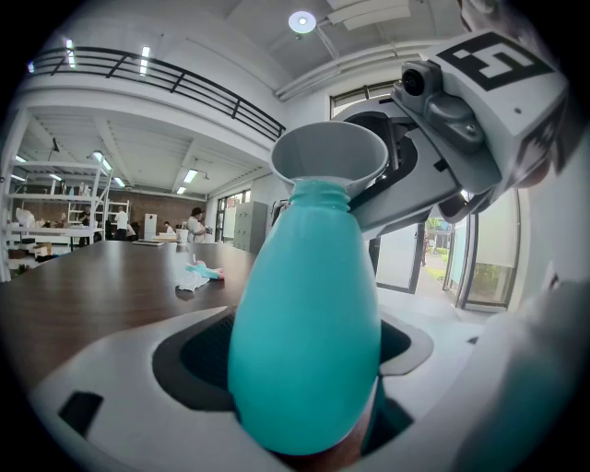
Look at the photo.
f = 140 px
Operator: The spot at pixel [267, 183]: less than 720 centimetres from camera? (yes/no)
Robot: yes
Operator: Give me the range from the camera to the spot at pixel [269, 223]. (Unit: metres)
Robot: The spot at pixel [269, 223] sits about 3.371 metres away.
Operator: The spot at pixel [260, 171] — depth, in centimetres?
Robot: Roughly 356.8 centimetres.
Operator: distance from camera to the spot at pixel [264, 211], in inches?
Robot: That's 132.1 inches.
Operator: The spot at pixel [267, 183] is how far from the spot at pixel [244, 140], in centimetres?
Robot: It comes to 134.2 centimetres.
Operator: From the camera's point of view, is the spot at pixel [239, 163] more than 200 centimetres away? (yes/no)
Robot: yes
